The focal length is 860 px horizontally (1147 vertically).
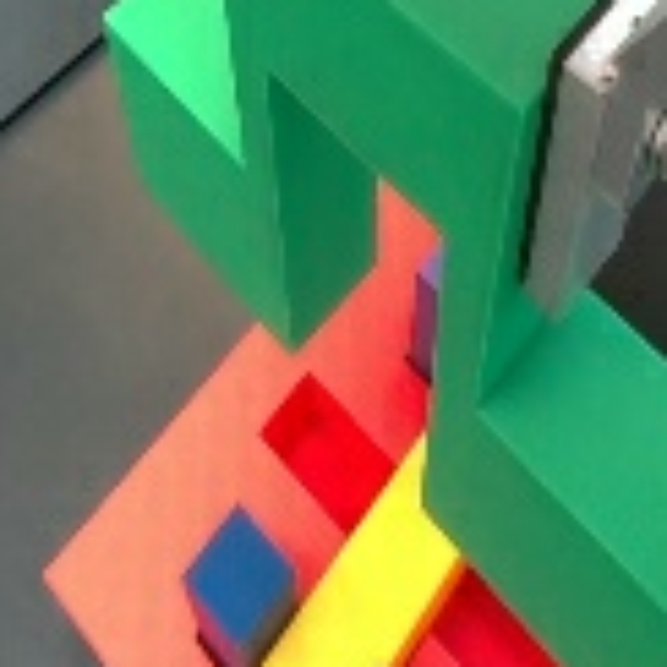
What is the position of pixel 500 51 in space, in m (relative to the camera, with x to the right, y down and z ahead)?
(0.022, -0.028, 0.112)

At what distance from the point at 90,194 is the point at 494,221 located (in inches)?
17.08

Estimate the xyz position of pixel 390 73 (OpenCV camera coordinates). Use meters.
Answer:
(0.009, -0.029, 0.125)

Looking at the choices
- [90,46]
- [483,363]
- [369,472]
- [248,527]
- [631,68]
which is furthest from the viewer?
[90,46]

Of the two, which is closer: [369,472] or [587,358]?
[587,358]

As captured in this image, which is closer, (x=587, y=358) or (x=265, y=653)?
(x=587, y=358)

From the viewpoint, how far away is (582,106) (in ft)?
0.347

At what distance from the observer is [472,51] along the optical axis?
0.368 feet

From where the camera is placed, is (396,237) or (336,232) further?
(396,237)

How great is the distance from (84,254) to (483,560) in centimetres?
37.3

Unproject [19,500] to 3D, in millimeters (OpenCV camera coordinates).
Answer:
(-160, 64, 445)

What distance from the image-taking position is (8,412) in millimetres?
463

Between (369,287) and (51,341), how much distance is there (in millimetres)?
183

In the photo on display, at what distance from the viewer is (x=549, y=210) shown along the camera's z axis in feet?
0.395

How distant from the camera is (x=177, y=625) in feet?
1.196

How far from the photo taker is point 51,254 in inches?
19.79

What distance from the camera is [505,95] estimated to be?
109 millimetres

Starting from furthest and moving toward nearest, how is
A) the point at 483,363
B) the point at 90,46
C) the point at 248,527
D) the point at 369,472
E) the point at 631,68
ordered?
the point at 90,46, the point at 369,472, the point at 248,527, the point at 483,363, the point at 631,68

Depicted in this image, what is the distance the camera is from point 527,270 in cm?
13.6

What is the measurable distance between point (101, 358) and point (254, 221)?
308 millimetres

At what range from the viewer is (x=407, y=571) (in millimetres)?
343

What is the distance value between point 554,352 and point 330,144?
5.7 cm

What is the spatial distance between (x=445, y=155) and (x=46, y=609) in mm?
357
